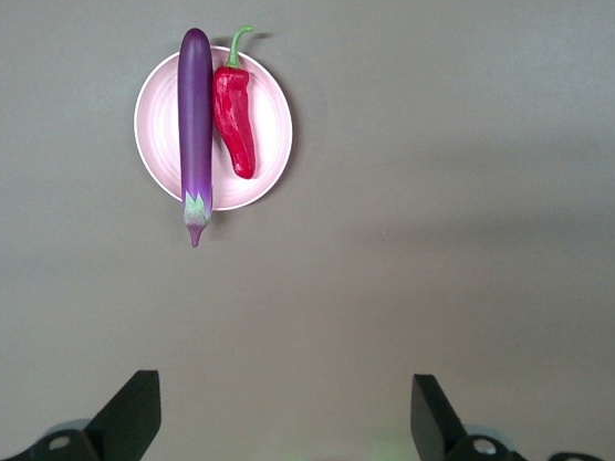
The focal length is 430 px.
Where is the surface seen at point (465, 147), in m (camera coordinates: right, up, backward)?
(0.199, 0.105, -0.540)

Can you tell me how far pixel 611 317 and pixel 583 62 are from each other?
1.130ft

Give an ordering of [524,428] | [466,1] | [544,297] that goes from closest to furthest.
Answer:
[466,1], [544,297], [524,428]

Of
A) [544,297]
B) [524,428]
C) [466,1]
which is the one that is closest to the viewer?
[466,1]

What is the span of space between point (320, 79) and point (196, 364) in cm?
45.0

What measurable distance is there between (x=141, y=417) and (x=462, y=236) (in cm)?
51.0

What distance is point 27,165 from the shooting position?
589 millimetres

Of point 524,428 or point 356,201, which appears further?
point 524,428

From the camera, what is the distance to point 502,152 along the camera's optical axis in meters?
0.537

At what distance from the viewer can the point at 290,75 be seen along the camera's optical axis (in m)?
0.534

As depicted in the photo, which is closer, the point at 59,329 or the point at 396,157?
the point at 396,157

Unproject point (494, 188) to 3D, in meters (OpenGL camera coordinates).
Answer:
(0.242, 0.054, -0.550)

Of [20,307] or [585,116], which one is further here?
[20,307]

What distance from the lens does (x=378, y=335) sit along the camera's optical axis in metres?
0.617

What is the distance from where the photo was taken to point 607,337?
0.591 m

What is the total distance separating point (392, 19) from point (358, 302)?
36.7cm

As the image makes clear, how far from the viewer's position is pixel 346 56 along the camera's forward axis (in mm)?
523

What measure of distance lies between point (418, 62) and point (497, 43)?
0.093m

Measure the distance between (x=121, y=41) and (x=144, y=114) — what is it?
0.310 feet

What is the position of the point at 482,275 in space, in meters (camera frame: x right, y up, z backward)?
(0.240, -0.062, -0.582)

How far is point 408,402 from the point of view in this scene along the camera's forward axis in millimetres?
643

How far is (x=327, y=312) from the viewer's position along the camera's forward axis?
0.613 m

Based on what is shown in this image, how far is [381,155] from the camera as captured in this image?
21.65 inches
